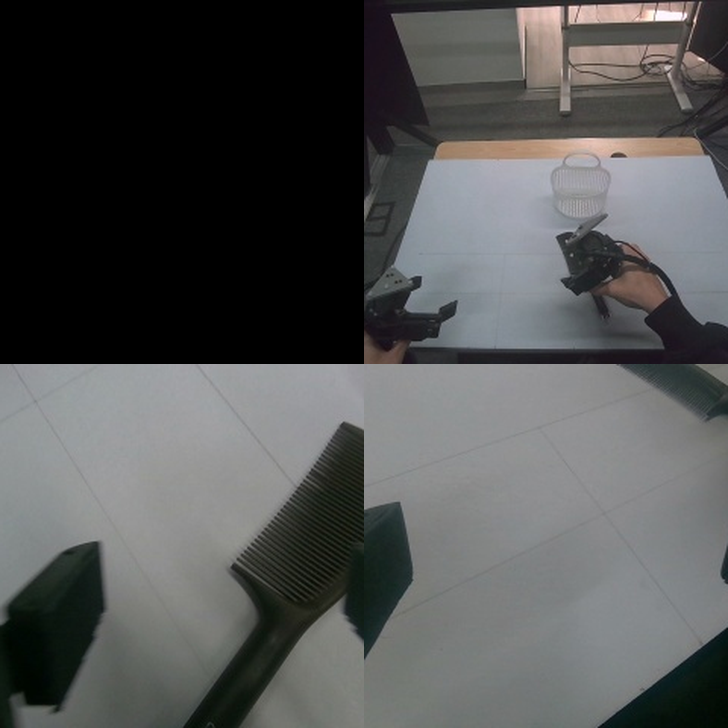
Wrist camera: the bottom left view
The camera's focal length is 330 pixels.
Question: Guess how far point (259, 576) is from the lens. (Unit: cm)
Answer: 16.0 cm

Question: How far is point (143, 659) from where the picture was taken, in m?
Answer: 0.162 m

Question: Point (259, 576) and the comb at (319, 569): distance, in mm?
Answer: 29 mm

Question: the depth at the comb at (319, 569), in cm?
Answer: 15.7 cm

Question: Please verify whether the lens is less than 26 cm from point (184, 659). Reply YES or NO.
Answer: YES

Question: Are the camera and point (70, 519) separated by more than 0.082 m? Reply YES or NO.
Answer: YES

